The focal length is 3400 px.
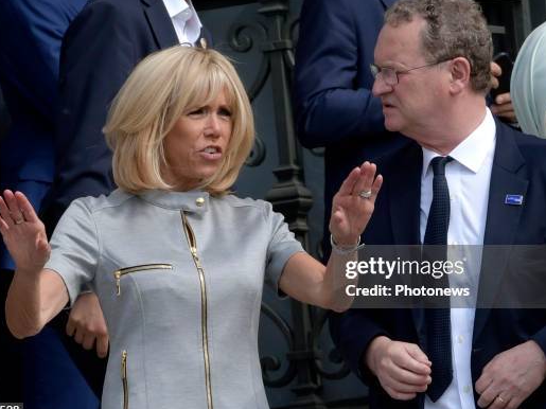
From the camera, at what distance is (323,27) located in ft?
34.0

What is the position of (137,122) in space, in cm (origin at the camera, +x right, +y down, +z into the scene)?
(-34, -21, 861)

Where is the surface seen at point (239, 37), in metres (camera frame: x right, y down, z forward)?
(-0.13, -0.66, 13.33)

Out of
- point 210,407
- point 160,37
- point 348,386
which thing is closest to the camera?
point 210,407

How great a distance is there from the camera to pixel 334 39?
33.8ft

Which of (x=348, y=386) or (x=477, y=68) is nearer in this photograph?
(x=477, y=68)

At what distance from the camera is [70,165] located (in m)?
9.37

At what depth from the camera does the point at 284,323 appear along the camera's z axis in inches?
507

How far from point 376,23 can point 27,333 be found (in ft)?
9.12

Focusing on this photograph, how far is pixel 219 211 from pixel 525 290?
882 mm

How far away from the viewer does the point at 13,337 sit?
37.2 feet

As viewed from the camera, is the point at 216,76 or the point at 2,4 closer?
the point at 216,76

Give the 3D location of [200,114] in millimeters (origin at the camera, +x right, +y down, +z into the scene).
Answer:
(-185, -230, 8711)

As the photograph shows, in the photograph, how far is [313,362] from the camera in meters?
12.8

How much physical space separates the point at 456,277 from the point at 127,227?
3.27 ft

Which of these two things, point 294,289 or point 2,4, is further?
point 2,4

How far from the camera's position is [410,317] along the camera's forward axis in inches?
360

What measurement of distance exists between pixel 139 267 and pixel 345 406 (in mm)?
4449

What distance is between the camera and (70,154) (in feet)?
30.9

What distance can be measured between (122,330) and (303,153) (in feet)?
16.1

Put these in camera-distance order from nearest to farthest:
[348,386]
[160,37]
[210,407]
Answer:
[210,407] → [160,37] → [348,386]

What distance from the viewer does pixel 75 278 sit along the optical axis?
8.28 m

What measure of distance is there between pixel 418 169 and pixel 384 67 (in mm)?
339
